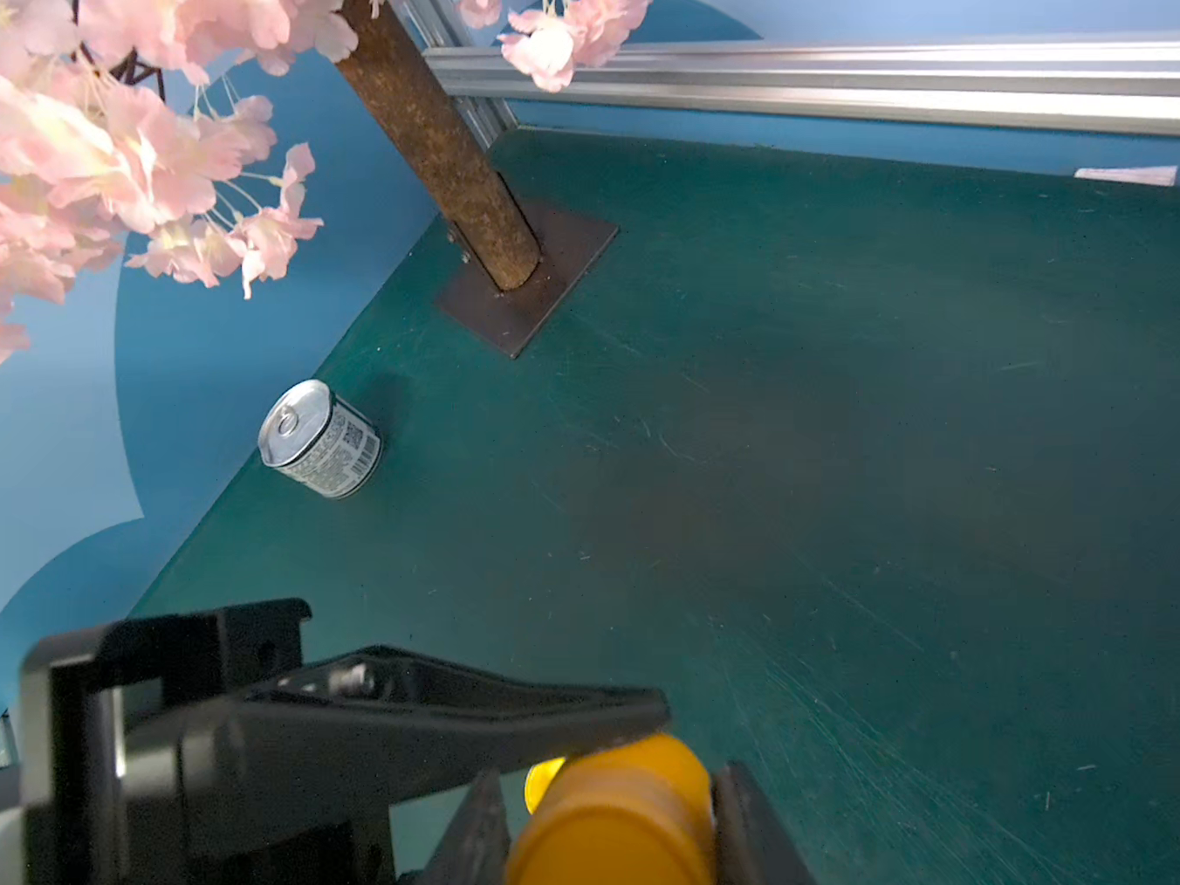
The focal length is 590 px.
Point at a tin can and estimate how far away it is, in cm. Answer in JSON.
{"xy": [321, 444], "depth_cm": 47.4}
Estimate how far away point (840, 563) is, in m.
0.32
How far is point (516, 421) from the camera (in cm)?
47.0
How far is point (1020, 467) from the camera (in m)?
0.31
